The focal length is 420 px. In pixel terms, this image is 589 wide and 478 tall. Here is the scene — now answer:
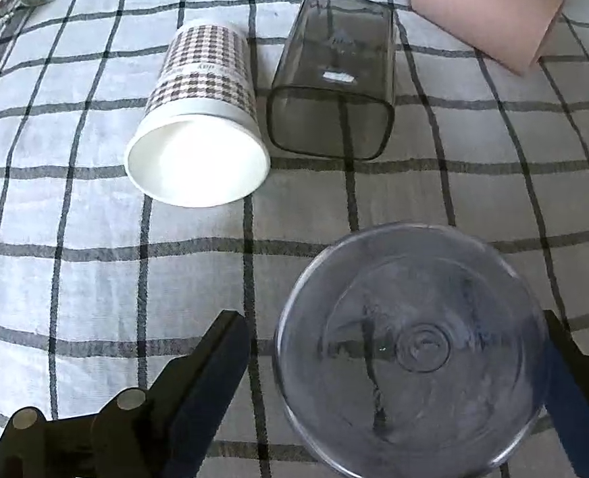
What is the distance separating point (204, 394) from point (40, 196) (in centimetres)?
22.0

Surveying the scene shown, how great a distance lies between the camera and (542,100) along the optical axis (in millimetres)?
257

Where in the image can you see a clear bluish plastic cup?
(413,358)

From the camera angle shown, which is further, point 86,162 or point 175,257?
point 86,162

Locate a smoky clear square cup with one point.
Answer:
(334, 78)

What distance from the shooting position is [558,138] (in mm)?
245

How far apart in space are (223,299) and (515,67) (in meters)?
0.25

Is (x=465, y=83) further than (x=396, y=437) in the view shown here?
Yes

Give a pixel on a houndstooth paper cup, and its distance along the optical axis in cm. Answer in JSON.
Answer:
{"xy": [198, 125], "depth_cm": 17.6}

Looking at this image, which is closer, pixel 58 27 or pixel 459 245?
pixel 459 245

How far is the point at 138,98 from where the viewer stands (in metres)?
0.26

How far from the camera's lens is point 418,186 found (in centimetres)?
23.3

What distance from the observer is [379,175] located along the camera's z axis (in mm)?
237

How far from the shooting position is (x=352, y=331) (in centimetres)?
8.9

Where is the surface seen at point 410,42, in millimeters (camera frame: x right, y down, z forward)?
(82, -147, 277)

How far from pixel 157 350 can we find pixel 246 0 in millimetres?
268

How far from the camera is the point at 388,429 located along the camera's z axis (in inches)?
3.17

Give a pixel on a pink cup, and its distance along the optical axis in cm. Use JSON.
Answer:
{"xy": [485, 11], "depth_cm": 23.2}

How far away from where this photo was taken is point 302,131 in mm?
222

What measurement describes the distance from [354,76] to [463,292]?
0.475 ft

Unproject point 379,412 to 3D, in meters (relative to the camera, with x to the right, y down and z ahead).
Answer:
(0.017, 0.037, 0.082)
